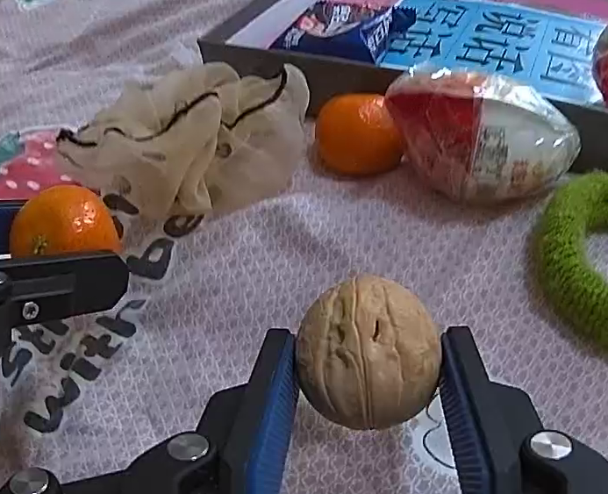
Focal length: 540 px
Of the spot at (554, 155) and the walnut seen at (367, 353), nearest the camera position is the walnut seen at (367, 353).
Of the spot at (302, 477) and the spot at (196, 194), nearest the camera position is the spot at (302, 477).
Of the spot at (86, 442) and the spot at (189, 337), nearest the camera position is the spot at (86, 442).
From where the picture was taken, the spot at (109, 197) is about 24 centimetres away.
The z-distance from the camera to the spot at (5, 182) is 27 centimetres.
